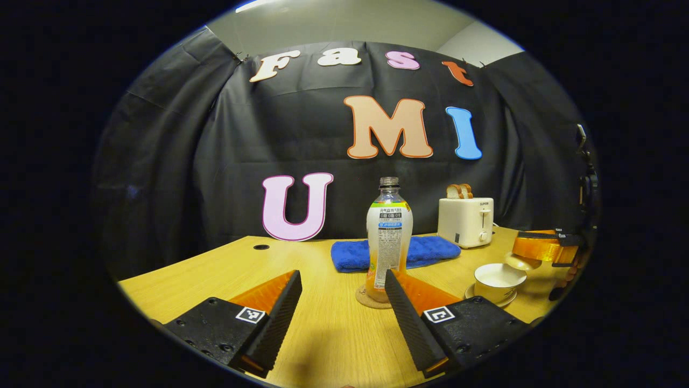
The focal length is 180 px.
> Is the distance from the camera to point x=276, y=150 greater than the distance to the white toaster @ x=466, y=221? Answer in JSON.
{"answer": true}
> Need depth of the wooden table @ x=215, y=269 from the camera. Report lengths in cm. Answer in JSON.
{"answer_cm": 26.6}
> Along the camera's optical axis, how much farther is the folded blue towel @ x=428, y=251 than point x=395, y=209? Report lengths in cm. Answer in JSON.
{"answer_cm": 15.6}
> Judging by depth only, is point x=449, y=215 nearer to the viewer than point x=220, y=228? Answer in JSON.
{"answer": true}
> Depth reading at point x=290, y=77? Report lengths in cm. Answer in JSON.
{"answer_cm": 57.0}
